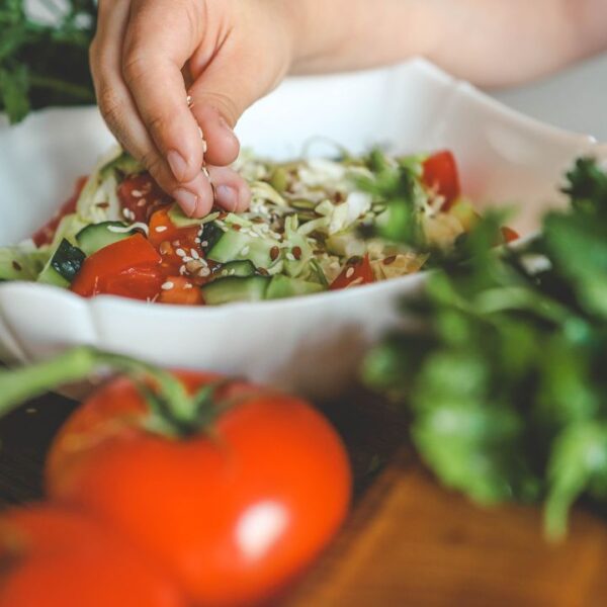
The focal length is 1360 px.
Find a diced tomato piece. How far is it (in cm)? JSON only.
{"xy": [113, 264], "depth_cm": 51.0}
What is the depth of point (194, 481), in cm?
38.2
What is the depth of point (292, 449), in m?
0.396
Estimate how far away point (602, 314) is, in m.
0.388
